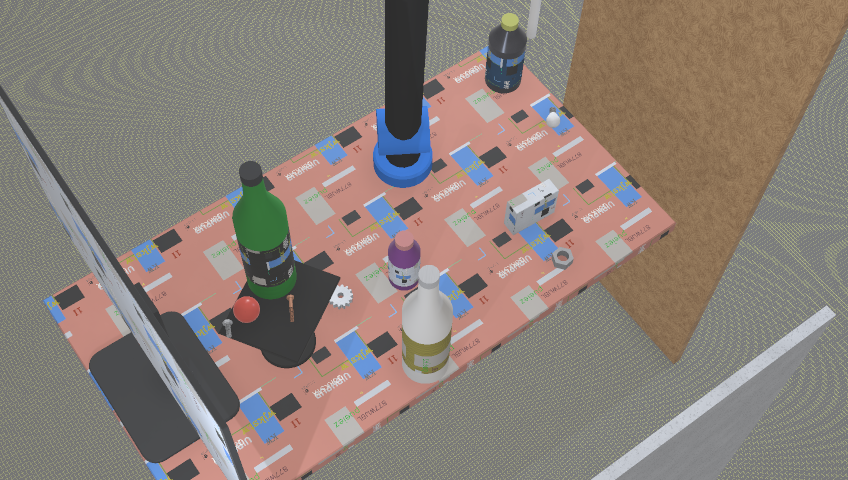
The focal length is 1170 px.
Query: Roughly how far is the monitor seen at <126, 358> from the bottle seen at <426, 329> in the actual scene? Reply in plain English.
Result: As the crow flies, the monitor seen at <126, 358> to the bottle seen at <426, 329> is 1.7 feet.
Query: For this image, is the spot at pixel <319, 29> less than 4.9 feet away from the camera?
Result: no
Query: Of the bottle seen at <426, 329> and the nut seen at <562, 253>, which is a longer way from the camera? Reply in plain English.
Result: When the bottle seen at <426, 329> and the nut seen at <562, 253> are compared by camera distance, the farther is the nut.
